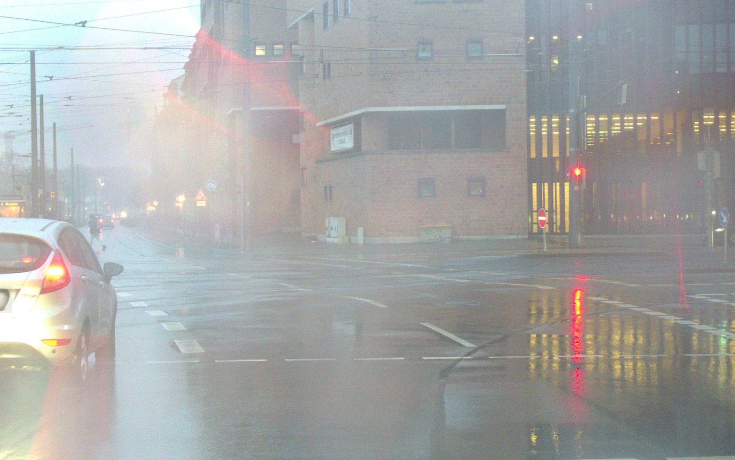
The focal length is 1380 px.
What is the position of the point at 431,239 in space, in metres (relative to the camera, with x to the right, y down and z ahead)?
(3.07, 0.45, 66.72)

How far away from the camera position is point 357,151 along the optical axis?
7700cm

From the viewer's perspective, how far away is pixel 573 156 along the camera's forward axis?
6595 cm

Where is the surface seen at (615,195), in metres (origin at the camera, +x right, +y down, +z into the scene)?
(11.63, -1.58, 64.70)

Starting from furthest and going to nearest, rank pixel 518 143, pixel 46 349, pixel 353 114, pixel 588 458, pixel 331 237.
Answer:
pixel 331 237
pixel 353 114
pixel 518 143
pixel 46 349
pixel 588 458

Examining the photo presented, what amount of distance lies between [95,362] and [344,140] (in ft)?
214

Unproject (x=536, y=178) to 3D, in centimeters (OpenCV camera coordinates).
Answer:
(810, -245, 6625)

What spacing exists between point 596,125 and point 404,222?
12.4 meters

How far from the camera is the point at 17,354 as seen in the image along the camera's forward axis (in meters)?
10.7

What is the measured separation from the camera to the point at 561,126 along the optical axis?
6641 cm

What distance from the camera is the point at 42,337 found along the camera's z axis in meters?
10.8

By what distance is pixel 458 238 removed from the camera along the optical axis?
6517 cm

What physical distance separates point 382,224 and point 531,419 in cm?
5698

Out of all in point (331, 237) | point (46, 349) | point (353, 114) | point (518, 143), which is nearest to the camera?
point (46, 349)

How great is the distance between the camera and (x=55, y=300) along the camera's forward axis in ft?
35.8

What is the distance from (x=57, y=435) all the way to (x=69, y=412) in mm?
204

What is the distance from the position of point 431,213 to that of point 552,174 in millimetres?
6129

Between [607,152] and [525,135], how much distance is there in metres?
4.01

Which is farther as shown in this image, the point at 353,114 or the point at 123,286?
the point at 353,114

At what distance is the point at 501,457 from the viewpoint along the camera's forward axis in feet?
27.6

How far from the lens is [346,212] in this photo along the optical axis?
7384 cm

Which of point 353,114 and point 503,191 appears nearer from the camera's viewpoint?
point 503,191

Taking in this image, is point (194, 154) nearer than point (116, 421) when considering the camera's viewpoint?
No
